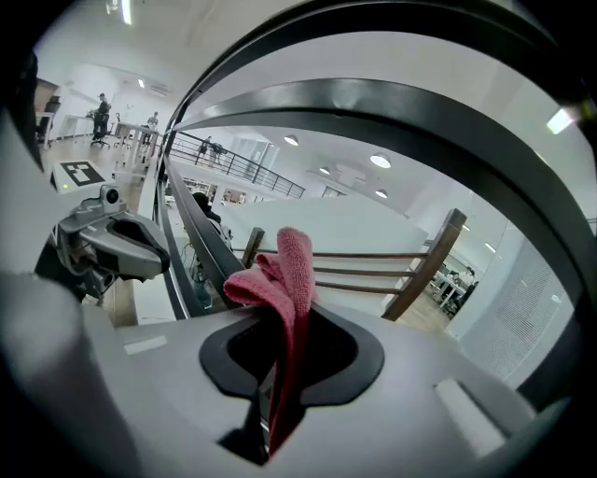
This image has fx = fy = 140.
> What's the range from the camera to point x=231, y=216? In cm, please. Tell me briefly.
Relative to the camera, point x=231, y=216 sits at a depth of 244 cm.
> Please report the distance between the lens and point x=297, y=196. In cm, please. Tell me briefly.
Relative to the camera, point x=297, y=196 sits at a depth of 767 cm.
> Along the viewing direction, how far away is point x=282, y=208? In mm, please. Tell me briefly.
From where the picture was taken, point x=282, y=208 is about 1742 mm away.
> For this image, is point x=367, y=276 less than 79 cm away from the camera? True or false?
False.
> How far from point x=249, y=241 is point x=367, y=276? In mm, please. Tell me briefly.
From point x=367, y=276 to point x=249, y=241 it is 1647 mm.
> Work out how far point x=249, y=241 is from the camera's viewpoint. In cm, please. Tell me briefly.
Along the camera's viewing axis, point x=249, y=241 is 204 cm out.
